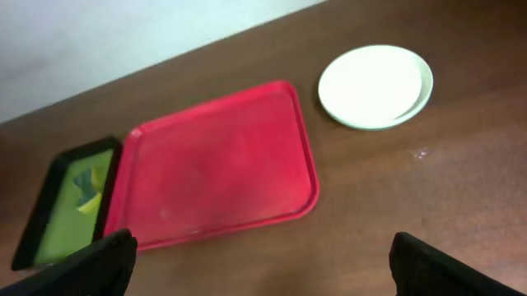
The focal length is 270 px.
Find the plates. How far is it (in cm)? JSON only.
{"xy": [375, 85], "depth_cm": 48.9}
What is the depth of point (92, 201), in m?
0.552
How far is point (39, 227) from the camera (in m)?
0.558
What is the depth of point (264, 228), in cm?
42.0
